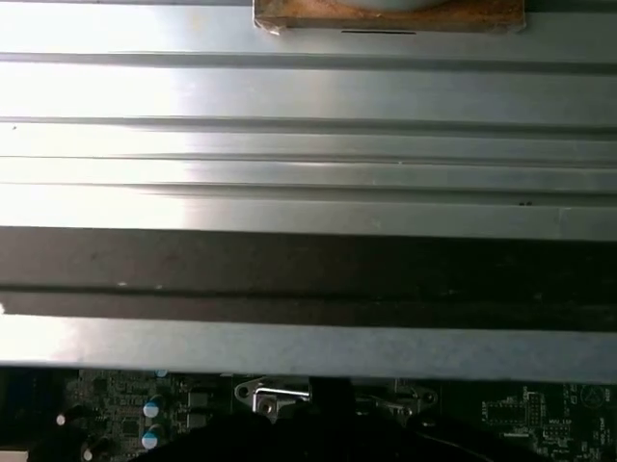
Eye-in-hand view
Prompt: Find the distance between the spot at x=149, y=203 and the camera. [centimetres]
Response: 22.7 cm

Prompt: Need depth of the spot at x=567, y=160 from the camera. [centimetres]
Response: 22.8 cm

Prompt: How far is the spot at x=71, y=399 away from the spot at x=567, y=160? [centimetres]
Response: 31.0 cm

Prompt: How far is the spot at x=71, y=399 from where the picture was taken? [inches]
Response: 7.7 in

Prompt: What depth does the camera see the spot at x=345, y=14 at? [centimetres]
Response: 22.3 cm

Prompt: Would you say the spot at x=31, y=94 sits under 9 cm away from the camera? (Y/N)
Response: N

